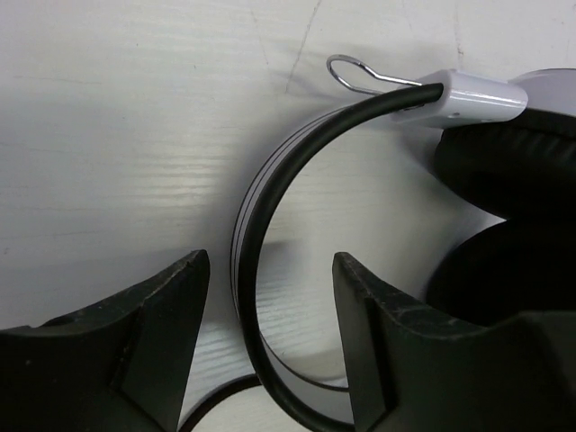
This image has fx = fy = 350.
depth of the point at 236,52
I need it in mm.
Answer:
149 mm
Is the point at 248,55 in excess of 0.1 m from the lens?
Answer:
Yes
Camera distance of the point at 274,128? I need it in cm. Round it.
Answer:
16 cm
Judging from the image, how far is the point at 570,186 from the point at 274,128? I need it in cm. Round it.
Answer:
12 cm
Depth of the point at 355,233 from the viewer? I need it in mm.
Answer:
184 mm
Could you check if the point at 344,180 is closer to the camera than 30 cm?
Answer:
Yes
